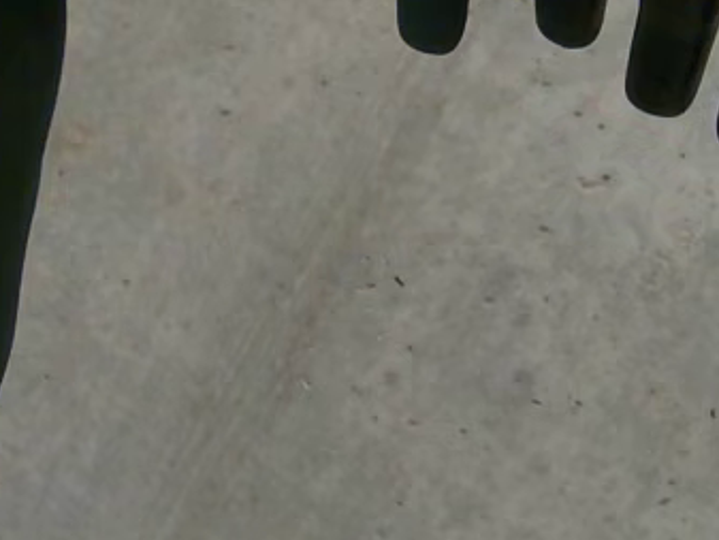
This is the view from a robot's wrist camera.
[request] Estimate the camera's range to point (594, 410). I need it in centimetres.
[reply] 63.4
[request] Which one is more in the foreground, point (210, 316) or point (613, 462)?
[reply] point (613, 462)
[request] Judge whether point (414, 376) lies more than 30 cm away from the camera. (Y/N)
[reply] Y
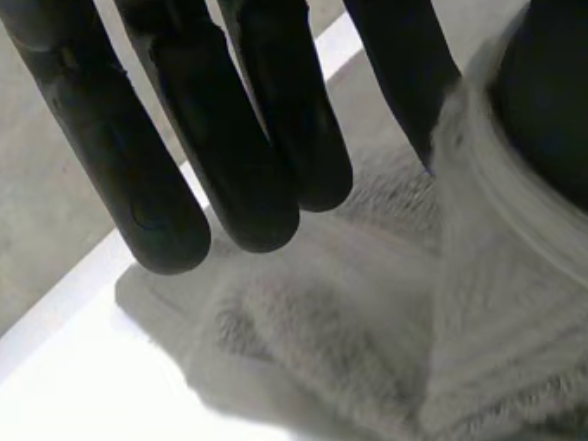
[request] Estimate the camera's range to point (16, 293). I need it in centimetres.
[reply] 65.2
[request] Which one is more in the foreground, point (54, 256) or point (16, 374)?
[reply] point (16, 374)
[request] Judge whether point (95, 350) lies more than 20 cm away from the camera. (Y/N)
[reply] Y
